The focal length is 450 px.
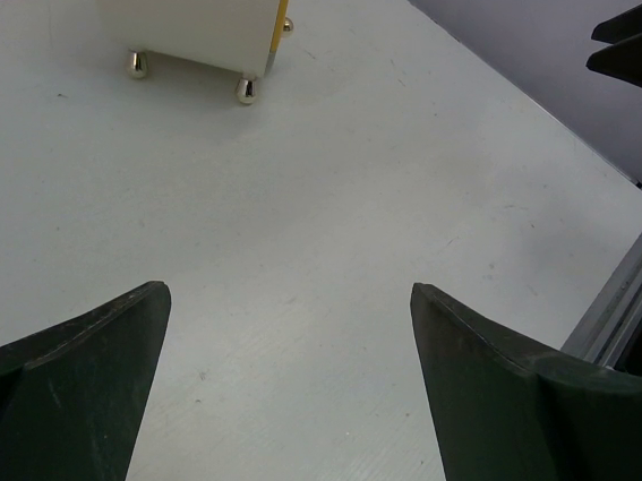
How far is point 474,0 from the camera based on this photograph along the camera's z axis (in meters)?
0.75

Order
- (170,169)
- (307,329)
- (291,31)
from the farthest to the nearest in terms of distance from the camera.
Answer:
(291,31), (170,169), (307,329)

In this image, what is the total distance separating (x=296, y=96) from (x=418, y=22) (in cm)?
32.3

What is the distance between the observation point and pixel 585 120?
72.3cm

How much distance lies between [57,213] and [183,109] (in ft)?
0.59

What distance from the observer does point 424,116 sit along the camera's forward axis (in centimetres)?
60.7

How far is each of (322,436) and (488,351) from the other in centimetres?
29.6

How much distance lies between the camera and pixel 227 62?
17.68 inches

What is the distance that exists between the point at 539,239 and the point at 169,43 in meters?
0.47

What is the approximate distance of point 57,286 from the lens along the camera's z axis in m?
0.35

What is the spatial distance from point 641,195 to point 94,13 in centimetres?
78.1

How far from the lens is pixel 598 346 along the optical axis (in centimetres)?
47.6

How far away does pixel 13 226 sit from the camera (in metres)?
0.36

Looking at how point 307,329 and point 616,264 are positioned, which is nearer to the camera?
point 307,329

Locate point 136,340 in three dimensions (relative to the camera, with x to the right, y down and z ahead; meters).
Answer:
(-0.051, 0.028, 0.121)

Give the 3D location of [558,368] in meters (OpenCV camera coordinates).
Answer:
(0.041, 0.022, 0.078)

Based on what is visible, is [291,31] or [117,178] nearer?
[117,178]

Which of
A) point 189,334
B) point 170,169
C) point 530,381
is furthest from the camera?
point 170,169

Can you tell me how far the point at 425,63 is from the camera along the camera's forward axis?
2.214ft

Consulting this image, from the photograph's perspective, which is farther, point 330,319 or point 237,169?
point 237,169

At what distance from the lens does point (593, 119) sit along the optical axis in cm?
71.5

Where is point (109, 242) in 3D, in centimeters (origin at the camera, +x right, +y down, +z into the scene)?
(-18.6, 0.2, 38.2)

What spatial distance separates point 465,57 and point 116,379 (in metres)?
0.75
